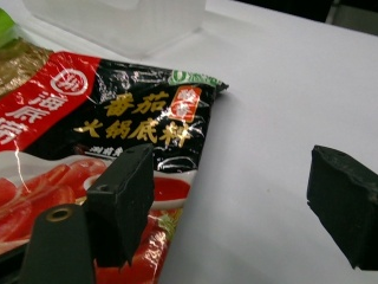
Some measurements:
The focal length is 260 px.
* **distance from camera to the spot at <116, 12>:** 24.7 centimetres
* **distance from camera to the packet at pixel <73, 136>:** 16.8 centimetres
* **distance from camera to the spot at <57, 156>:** 15.1 centimetres
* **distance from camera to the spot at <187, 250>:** 13.7 centimetres
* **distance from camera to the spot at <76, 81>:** 20.6 centimetres
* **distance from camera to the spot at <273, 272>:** 12.7 centimetres
